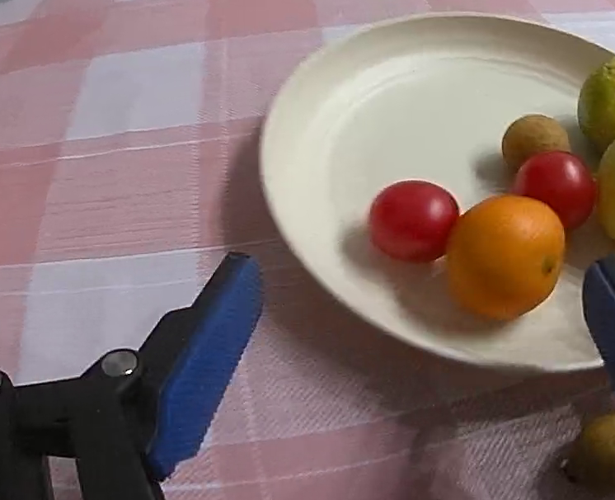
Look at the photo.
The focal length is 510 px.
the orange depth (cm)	17
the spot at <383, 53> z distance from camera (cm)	28
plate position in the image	<354, 135>
